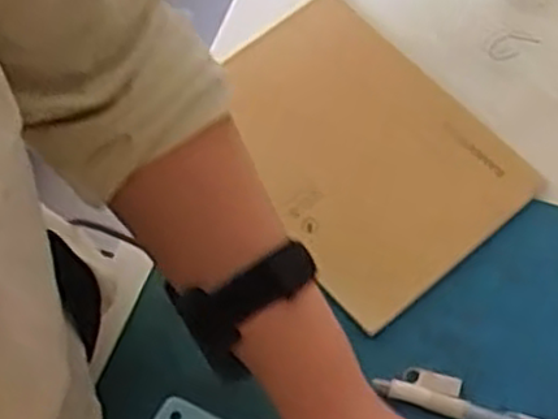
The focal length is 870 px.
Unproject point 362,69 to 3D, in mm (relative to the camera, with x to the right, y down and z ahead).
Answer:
(65, -108, 677)

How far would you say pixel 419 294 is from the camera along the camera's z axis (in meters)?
0.593

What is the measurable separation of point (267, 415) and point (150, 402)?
77mm

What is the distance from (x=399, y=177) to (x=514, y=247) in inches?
3.79

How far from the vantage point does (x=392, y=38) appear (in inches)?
27.35

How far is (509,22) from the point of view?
2.228 feet

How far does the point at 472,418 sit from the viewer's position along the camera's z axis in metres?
0.549

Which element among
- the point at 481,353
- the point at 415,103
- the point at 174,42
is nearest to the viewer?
the point at 174,42

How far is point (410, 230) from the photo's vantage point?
0.611m

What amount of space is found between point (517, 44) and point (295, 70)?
174mm

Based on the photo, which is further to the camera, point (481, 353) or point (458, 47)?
point (458, 47)

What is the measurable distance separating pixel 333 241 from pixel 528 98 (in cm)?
19.2

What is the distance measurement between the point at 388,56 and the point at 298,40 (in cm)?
7.2

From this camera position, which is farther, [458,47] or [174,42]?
[458,47]

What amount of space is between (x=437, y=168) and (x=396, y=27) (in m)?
0.135

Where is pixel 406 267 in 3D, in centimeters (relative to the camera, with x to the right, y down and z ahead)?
(8.9, 4.0, 60.1)

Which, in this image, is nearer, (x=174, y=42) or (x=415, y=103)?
(x=174, y=42)

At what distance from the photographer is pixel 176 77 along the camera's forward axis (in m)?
0.415

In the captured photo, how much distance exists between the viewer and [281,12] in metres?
0.717

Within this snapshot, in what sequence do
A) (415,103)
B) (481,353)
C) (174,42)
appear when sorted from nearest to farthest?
(174,42), (481,353), (415,103)

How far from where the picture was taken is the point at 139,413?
0.584 meters

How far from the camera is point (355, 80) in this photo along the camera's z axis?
0.671 meters

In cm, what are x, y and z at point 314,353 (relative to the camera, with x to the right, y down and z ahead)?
(1.7, 7.0, 42.8)
